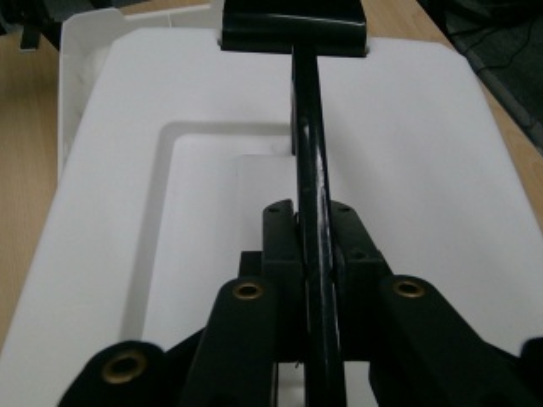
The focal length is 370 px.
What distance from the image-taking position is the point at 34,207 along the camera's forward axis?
1.240 feet

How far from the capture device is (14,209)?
37.7cm

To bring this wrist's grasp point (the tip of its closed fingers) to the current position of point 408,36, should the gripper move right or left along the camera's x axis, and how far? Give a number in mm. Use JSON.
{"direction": "right", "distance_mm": 171}

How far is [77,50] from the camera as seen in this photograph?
382 millimetres

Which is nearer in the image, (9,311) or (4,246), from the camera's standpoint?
(9,311)

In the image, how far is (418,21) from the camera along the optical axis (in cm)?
49.7

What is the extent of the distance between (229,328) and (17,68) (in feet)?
1.75

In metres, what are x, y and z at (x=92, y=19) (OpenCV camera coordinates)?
(-0.187, -0.192, 0.384)

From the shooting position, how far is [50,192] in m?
0.39

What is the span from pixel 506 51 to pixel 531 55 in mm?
98

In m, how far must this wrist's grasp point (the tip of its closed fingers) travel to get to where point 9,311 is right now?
0.35

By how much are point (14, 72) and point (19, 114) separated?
69 mm

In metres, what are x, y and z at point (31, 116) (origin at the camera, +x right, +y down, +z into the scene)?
(-0.277, -0.101, 0.425)

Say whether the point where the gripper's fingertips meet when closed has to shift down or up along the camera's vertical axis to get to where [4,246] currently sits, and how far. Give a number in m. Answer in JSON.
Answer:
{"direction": "down", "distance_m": 0.036}

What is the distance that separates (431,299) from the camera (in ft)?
0.22

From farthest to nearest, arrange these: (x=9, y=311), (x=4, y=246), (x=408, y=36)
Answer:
(x=408, y=36)
(x=4, y=246)
(x=9, y=311)

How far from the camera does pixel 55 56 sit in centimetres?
46.4

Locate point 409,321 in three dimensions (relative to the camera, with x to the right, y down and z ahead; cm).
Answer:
(2.3, 2.0, 6.1)

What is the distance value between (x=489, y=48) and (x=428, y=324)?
1.74 m

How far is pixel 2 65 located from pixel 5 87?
38 mm

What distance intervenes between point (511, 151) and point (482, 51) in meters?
1.29

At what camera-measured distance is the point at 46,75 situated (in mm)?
451

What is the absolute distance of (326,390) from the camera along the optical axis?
7.0 centimetres

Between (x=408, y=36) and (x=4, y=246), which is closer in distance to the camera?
(x=4, y=246)

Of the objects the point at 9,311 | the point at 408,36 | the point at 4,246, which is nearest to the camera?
the point at 9,311
